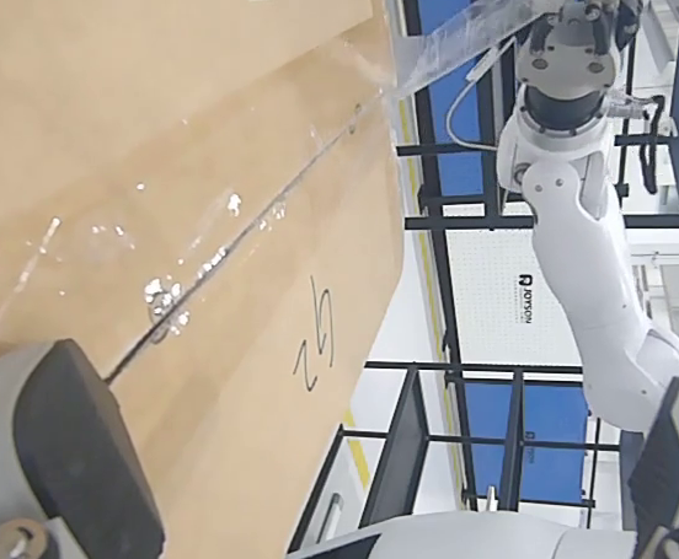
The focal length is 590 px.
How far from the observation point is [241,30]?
0.677 ft

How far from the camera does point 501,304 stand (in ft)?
11.88

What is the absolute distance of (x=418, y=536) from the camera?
57.4 centimetres

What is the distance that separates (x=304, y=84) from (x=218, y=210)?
90 millimetres

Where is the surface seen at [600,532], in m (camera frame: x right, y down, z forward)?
(0.249, 0.239, 0.517)

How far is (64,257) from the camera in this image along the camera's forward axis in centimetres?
13.5

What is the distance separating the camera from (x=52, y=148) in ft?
0.44

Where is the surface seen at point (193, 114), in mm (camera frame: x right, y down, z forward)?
(-42, -47, 183)

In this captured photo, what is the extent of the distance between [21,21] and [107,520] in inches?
3.92

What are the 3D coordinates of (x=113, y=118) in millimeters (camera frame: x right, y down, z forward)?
(-54, -38, 152)

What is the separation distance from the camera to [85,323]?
13.7cm

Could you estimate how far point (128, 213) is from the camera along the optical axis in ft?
0.51

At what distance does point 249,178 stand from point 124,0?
69mm

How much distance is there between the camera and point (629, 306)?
57.3 cm

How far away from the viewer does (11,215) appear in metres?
0.12
